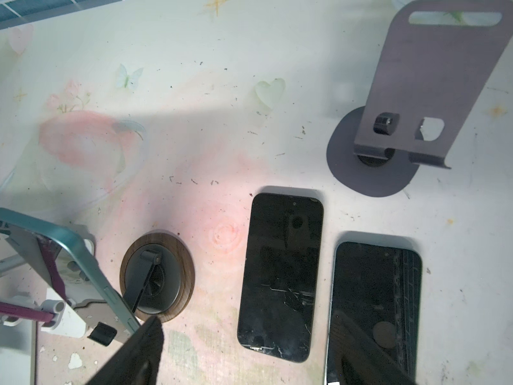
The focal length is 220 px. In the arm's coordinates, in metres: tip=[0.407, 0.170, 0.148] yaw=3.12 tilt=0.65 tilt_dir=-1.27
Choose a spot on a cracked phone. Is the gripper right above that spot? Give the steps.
Cracked phone: at (277, 301)
Going straight down, the gripper lands at: (271, 273)
Offset right in the picture ≈ 0.006 m
Offset up in the picture ≈ -0.025 m
Picture right, in the arm's axes = (cos(yaw), sin(yaw)) = (cos(3.12), sin(3.12)) = (-1.000, 0.022)
Picture up, in the arm's axes = (-sin(yaw), cos(yaw)) = (-0.022, -1.000)
Move = offset right × picture right + offset up × picture up = 0.006 × (-1.000, 0.022) + (-0.025) × (-0.022, -1.000) = (-0.005, 0.025) m
Goal = tip + move = (0.407, 0.170) + (-0.005, 0.025) = (0.402, 0.195) m
Length of the move = √((-0.005)² + 0.025²) = 0.025 m
Lined up (within 0.02 m)? 0.025 ≥ 0.02, so no
